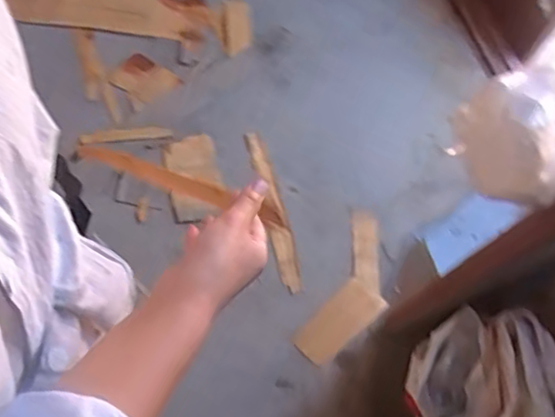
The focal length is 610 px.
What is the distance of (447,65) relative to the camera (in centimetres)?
177.5

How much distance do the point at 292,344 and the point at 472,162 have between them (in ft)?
2.874

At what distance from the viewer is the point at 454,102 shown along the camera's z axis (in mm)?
1714

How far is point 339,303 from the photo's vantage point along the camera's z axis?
4.911 feet

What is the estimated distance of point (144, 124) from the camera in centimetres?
167.2

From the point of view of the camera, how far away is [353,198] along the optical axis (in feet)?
5.295

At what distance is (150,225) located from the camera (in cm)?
154.1

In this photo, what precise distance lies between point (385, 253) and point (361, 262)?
7.2cm

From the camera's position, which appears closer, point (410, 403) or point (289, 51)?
point (410, 403)

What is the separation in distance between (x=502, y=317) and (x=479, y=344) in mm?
83

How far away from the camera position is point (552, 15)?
159.5 centimetres

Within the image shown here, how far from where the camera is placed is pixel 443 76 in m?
1.771

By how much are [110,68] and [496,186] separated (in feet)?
4.375

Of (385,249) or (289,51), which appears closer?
(385,249)

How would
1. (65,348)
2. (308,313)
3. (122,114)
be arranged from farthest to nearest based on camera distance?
(122,114)
(308,313)
(65,348)

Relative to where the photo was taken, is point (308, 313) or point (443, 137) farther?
point (443, 137)

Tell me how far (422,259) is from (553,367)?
468mm

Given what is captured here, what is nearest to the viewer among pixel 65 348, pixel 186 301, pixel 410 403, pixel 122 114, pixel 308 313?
pixel 186 301

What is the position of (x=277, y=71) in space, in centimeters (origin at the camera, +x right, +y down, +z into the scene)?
(-0.1, -39.3, 174.2)

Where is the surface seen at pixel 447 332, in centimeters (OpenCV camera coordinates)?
(32.4, 23.6, 115.4)

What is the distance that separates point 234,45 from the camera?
1717 mm

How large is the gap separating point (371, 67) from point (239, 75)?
39.1 cm

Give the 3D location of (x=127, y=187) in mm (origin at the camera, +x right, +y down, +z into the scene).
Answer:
(-379, -54, 1531)
